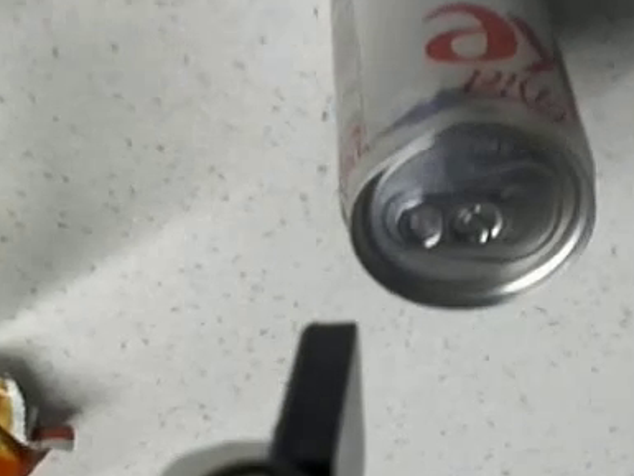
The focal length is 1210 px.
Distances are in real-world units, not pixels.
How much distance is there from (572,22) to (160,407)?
213mm

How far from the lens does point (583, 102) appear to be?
366 mm

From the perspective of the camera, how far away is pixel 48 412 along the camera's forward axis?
458 mm

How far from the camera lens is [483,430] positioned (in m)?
0.47

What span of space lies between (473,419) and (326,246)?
0.11 meters

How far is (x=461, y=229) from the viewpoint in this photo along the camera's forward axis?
25.3 cm

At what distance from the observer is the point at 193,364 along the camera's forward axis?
1.453ft

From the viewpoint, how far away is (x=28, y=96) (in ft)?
1.20

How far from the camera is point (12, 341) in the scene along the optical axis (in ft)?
1.42

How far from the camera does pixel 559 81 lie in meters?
0.26

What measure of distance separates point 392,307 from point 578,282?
6.6 cm

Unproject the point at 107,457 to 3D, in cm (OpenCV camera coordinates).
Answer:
(-7.9, 8.4, 47.7)

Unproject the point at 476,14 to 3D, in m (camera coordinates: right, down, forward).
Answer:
(0.036, -0.050, 0.267)

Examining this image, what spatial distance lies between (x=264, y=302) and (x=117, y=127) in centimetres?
8.5

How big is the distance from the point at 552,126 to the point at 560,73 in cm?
2.5

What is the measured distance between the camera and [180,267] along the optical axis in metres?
0.41

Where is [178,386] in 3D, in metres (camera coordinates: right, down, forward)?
(-0.049, 0.054, 0.450)
